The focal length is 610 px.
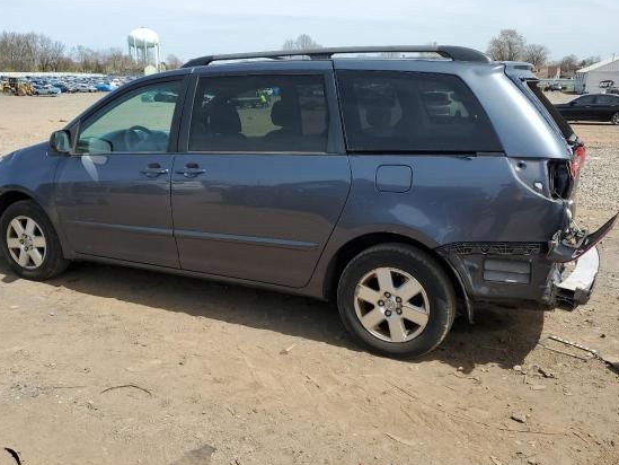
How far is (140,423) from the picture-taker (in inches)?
127

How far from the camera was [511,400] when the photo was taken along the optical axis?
3.52 m

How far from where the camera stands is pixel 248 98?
435 centimetres

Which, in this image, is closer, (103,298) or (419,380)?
(419,380)

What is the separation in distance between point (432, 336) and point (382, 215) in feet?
2.67

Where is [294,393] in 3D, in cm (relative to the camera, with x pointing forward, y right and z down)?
(356, -9, 93)

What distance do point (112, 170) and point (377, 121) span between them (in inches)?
85.0

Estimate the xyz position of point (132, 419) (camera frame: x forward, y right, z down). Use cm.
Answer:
(326, -94, 100)

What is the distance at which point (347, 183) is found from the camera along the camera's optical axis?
3.89 m

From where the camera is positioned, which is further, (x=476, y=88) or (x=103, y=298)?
(x=103, y=298)

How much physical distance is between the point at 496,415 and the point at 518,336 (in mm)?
1098

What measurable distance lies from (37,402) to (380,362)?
205 cm

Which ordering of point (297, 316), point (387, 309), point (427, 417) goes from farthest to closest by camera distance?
point (297, 316), point (387, 309), point (427, 417)

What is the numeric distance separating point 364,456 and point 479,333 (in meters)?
1.72

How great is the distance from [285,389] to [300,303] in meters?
1.40

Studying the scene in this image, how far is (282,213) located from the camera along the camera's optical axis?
4.11 metres

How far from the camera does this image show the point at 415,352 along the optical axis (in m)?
3.91

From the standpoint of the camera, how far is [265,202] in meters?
4.15

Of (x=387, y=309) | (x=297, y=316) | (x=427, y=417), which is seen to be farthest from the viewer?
(x=297, y=316)

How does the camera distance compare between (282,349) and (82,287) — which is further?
(82,287)

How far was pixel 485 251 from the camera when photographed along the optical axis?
3652 millimetres

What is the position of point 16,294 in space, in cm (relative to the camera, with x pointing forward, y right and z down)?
(505, -244, 51)

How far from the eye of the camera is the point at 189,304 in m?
4.89
